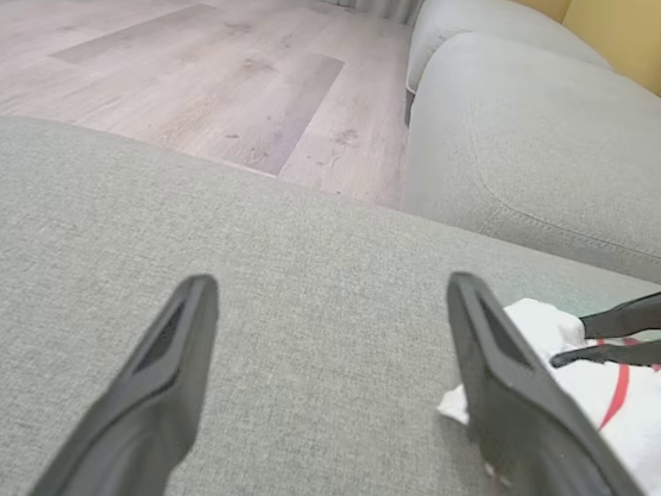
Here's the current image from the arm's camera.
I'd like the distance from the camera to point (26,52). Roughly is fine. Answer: Around 153 centimeters.
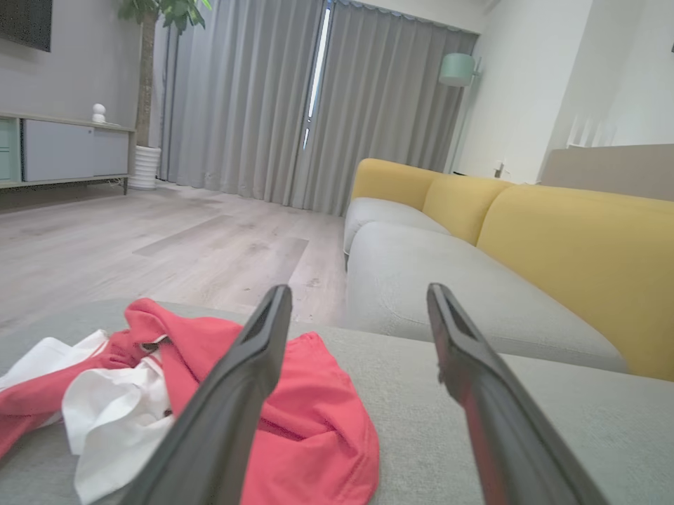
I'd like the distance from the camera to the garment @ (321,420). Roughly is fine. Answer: Around 27 centimeters.
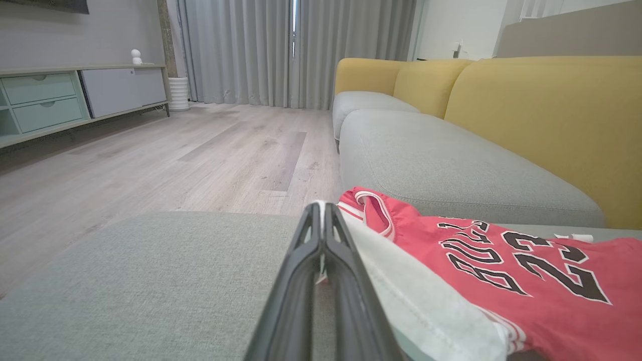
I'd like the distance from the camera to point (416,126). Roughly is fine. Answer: Around 101 centimeters.
